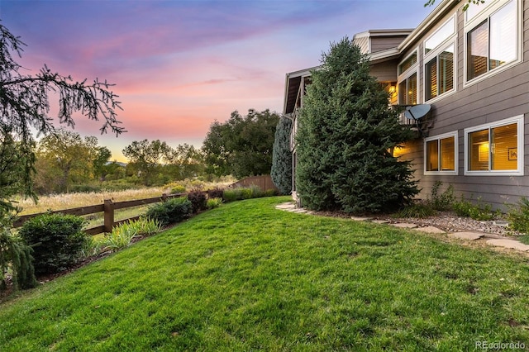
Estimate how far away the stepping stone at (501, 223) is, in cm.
504.5
